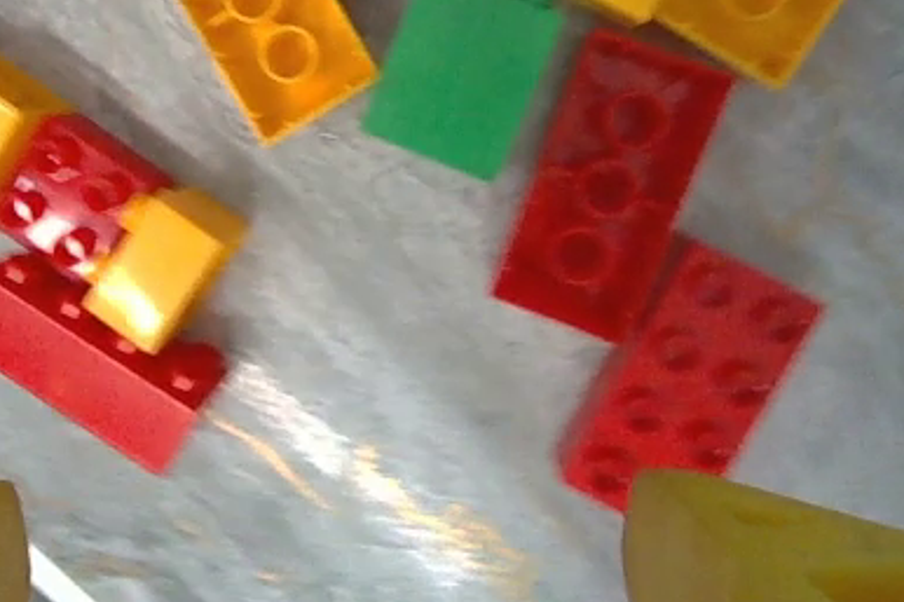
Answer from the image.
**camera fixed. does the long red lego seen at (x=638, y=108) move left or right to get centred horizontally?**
Left

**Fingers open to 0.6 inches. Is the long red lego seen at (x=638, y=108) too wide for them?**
Yes

